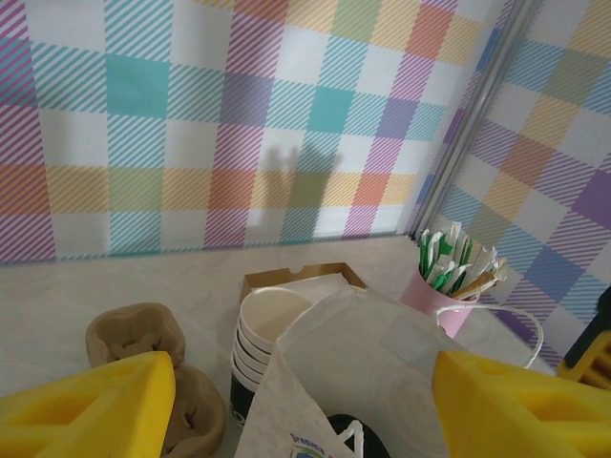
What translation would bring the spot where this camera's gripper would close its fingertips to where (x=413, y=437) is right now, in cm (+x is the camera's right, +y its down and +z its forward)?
(10.4, 15.6, 25.0)

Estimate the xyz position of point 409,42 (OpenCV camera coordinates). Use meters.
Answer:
(0.213, -0.368, 0.728)

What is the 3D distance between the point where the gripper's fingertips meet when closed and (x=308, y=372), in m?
0.314

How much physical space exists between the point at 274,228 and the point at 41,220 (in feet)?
1.427

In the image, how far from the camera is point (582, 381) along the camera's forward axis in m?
0.186

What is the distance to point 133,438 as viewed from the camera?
7.3 cm

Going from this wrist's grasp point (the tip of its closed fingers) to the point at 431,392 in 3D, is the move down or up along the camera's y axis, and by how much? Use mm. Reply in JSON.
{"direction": "down", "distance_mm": 106}

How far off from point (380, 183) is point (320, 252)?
0.750 feet

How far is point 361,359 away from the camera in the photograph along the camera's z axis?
363mm

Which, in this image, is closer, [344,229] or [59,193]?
[59,193]

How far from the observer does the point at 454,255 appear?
0.616 metres

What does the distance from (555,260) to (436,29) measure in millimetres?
530

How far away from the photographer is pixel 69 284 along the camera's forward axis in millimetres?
598

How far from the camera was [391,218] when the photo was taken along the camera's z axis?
100.5 cm

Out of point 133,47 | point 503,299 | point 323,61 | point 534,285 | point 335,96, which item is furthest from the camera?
point 503,299

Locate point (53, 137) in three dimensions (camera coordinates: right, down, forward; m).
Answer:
(-0.368, -0.138, 0.554)

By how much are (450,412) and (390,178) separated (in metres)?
0.873

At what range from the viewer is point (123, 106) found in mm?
572

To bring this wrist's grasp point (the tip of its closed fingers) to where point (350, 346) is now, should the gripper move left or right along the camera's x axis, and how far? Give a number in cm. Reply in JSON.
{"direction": "right", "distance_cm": 4.9}

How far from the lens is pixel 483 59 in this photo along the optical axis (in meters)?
0.836

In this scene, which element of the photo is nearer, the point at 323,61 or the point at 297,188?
the point at 323,61

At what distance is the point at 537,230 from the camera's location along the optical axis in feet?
2.612

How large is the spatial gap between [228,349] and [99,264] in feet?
0.938

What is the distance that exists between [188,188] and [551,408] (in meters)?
0.685

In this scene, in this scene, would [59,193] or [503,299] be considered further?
[503,299]

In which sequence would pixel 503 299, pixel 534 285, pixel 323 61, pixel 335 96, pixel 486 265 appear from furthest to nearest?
pixel 503 299 > pixel 534 285 > pixel 335 96 > pixel 323 61 > pixel 486 265

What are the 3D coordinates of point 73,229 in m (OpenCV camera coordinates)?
(-0.391, -0.001, 0.643)
